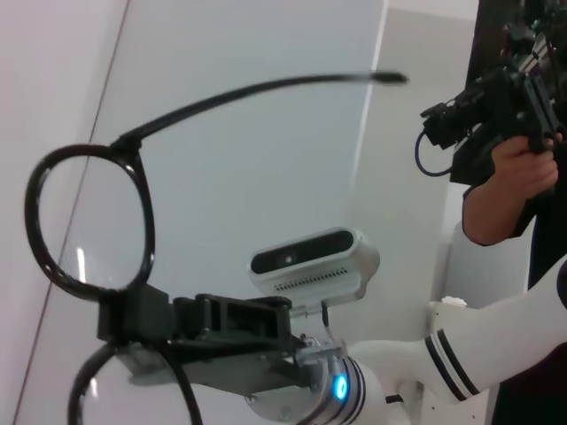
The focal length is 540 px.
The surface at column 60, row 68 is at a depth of 28.9 in.
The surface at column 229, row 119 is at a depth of 32.0 in.
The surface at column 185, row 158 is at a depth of 31.8 in.
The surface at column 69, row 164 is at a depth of 30.9 in.
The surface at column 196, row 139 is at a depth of 32.0 in.
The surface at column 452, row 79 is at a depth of 71.7 in.
